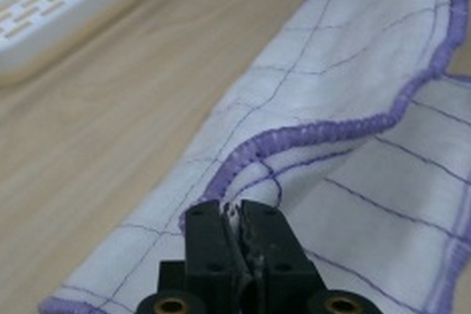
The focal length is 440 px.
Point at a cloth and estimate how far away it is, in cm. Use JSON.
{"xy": [312, 133], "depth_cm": 15.5}
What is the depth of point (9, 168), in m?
0.223
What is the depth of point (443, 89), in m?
0.271
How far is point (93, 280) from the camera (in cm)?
18.4
